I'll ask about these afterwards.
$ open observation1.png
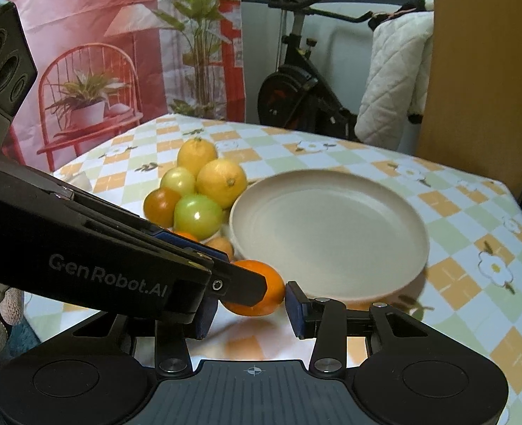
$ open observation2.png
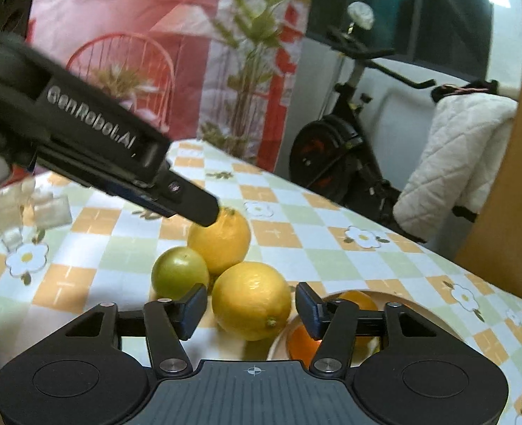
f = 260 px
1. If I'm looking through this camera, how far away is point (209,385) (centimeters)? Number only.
4.9
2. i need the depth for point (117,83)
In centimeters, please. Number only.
72.0
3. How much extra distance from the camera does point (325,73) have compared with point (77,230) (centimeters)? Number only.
116.2
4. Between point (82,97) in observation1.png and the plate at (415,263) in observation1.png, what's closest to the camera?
plate at (415,263) in observation1.png
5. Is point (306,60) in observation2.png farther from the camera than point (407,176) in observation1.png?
Yes
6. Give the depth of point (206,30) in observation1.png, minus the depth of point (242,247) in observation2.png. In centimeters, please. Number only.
69.2
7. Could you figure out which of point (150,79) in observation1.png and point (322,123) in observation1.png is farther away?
point (322,123) in observation1.png
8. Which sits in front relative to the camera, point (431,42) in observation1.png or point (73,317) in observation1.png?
point (73,317) in observation1.png
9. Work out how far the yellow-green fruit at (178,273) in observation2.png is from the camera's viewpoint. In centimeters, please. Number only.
17.9
